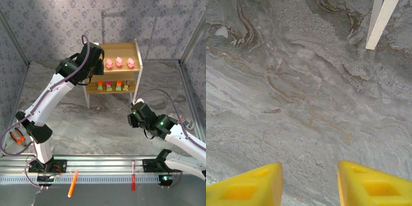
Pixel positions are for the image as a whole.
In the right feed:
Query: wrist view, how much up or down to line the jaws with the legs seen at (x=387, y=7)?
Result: Around 7.1 centimetres up, I think.
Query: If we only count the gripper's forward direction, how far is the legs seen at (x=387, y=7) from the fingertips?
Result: 13.1 centimetres more.
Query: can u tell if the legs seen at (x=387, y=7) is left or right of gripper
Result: That's right.
